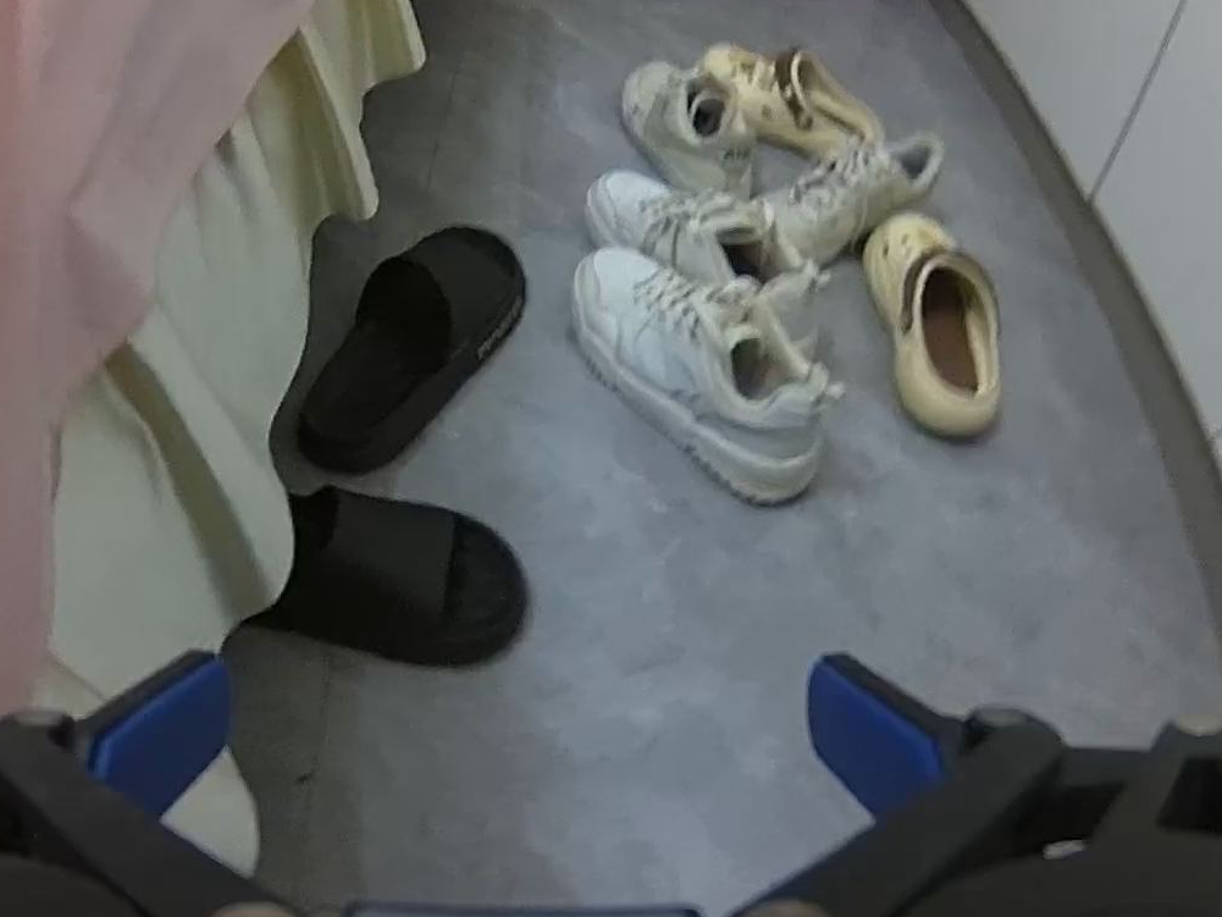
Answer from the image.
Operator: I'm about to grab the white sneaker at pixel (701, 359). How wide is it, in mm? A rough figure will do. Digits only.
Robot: 139
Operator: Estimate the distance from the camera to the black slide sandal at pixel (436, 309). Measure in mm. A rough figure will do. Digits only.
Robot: 771
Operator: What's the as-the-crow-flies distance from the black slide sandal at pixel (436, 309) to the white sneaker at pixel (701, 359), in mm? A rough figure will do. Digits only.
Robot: 231
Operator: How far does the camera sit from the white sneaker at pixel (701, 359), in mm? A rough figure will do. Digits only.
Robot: 703
